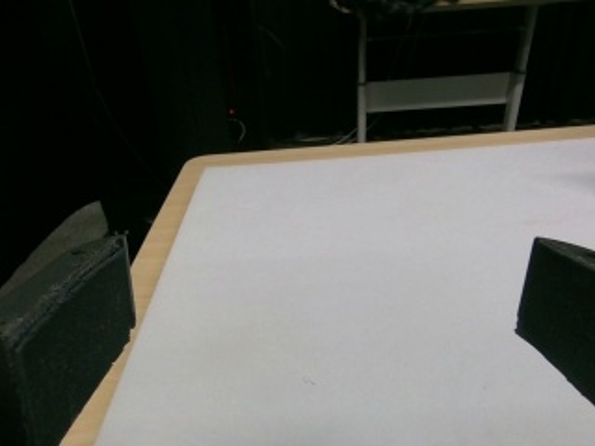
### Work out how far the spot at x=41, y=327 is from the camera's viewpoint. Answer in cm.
5.7

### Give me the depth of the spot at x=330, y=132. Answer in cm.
184.6

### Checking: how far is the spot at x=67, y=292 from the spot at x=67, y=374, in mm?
13

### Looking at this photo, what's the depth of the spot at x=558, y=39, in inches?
66.8

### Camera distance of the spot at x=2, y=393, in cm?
5.2

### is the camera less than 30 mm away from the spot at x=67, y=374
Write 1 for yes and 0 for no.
0

